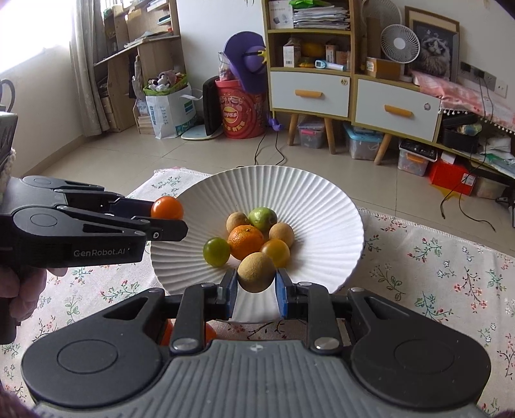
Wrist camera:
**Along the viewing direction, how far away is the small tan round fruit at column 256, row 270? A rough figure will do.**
Approx. 13 cm

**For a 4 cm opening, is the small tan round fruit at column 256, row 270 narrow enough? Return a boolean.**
True

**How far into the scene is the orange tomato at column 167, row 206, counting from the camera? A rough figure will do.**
Approx. 18 cm

